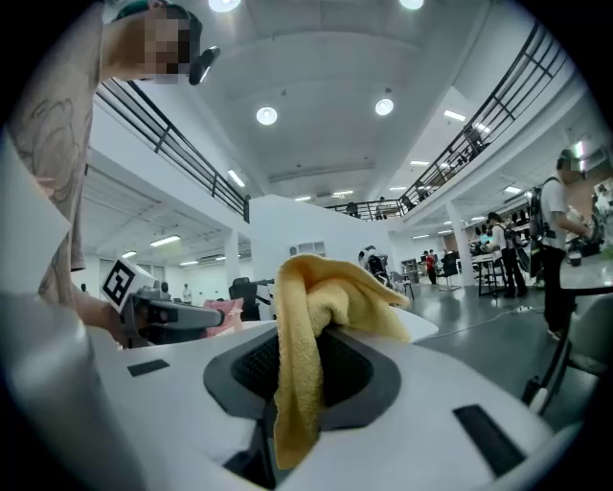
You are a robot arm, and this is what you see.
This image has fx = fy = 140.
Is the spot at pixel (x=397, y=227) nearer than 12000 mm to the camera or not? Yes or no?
yes
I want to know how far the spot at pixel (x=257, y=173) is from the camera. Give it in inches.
215.1 in
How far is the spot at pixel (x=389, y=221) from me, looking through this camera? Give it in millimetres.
5555 mm
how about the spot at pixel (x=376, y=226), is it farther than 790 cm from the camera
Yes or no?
no
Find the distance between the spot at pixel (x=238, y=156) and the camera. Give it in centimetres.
392.1 cm
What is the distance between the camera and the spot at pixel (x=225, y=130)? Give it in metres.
2.989 m
